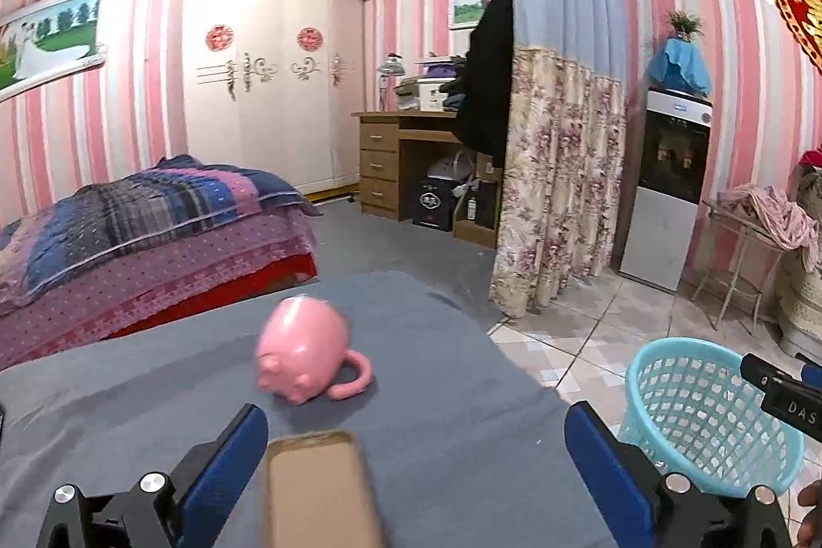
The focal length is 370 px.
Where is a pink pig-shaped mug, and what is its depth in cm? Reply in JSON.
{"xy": [304, 352], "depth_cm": 28.1}
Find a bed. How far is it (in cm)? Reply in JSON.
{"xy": [119, 238], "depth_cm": 79.7}
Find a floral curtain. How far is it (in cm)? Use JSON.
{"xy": [555, 191], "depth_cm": 112.3}
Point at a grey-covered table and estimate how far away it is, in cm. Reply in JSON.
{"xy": [473, 520], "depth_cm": 20.8}
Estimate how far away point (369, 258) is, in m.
1.835
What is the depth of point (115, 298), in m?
0.812
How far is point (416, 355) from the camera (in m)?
0.360
